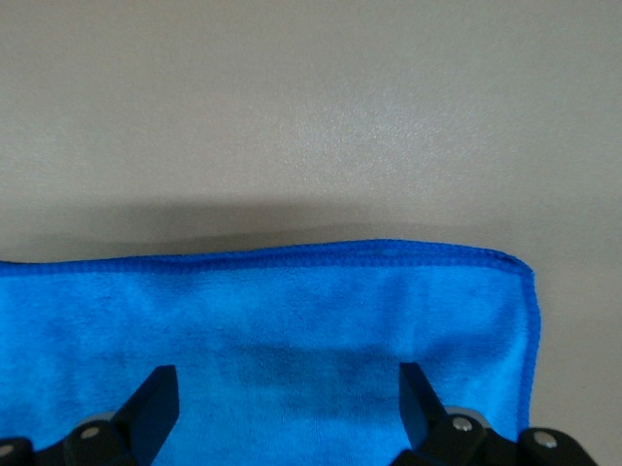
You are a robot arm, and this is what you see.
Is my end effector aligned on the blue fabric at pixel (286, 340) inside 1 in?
Yes
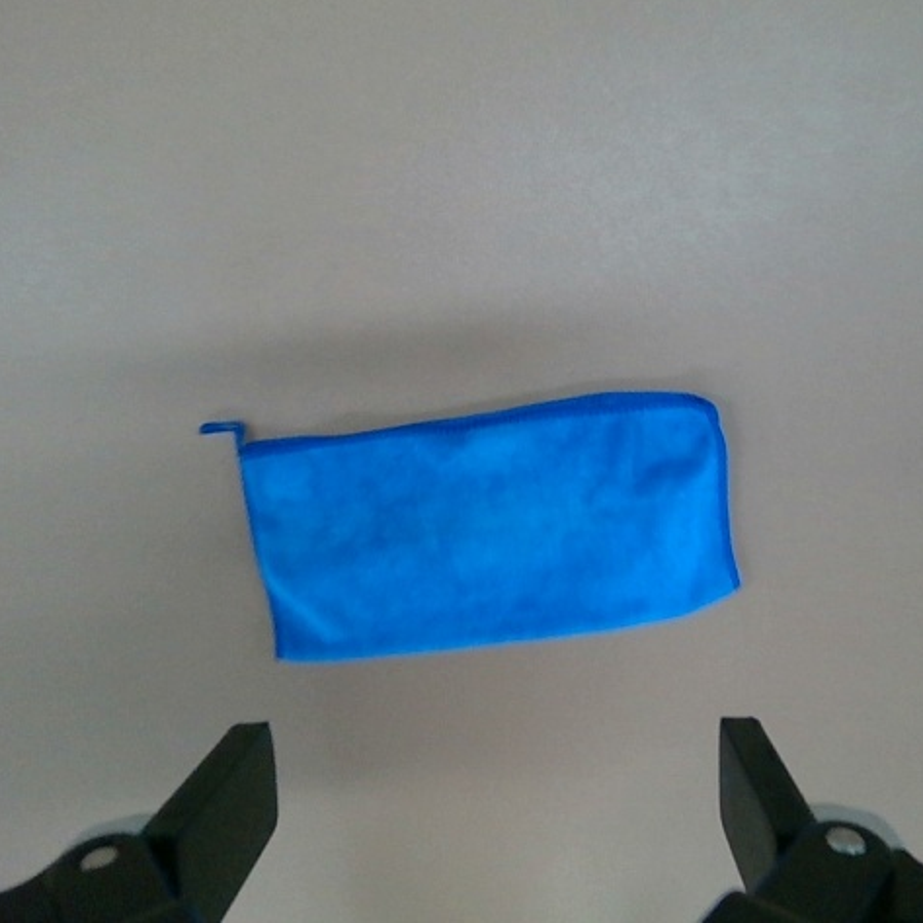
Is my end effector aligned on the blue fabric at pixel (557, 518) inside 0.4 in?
No
